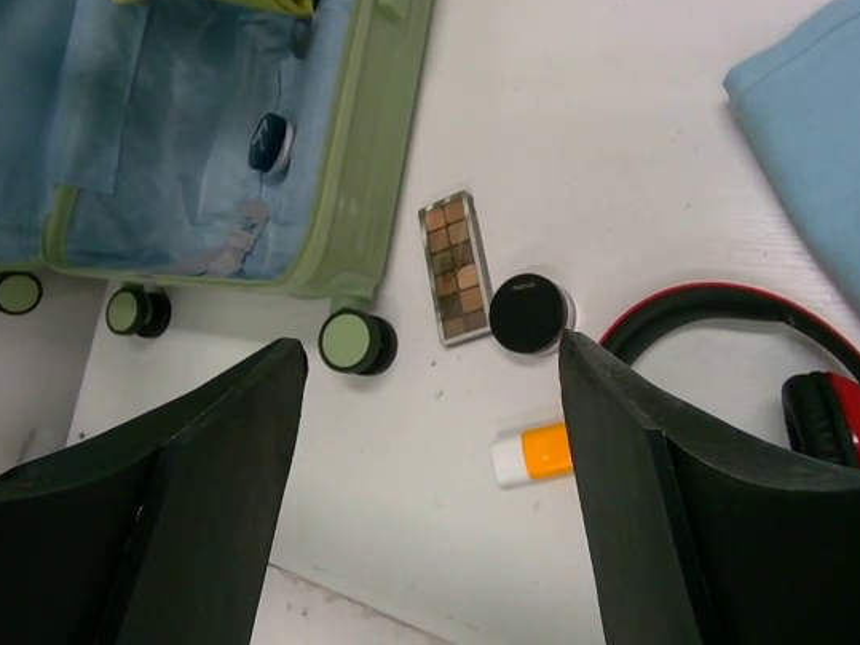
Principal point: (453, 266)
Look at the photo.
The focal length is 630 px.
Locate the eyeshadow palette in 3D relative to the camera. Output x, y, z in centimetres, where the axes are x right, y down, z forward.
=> (0.5, 0.9, 54.1)
